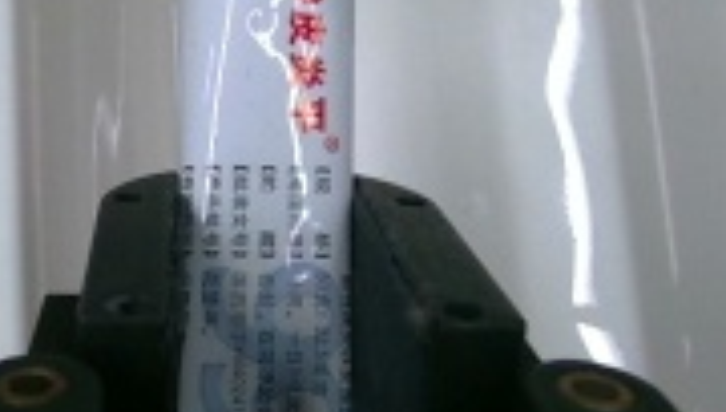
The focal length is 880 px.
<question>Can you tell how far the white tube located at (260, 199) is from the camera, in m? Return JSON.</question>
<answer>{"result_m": 0.081}</answer>
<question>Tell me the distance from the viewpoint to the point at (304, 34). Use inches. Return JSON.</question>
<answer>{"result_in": 3.3}</answer>
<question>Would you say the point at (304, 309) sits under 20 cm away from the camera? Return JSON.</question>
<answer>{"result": true}</answer>
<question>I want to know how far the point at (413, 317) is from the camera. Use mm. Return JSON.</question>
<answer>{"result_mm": 74}</answer>
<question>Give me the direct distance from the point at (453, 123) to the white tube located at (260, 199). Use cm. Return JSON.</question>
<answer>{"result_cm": 16.4}</answer>
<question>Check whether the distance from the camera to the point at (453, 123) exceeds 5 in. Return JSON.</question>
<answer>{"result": true}</answer>
